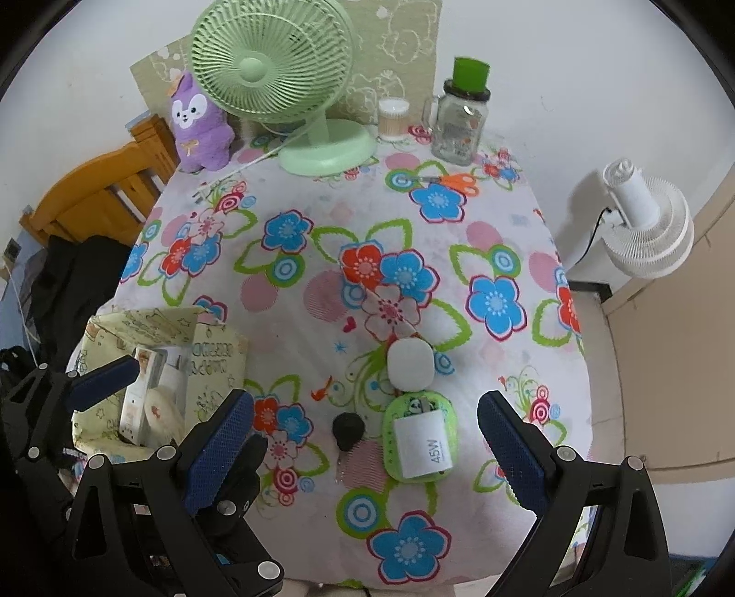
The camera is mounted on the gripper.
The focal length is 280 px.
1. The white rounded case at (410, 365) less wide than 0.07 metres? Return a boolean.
True
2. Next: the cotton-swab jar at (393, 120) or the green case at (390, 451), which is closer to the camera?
green case
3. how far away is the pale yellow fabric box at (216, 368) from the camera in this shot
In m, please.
0.227
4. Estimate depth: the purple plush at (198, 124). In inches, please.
14.1
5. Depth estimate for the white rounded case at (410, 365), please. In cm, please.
27.5
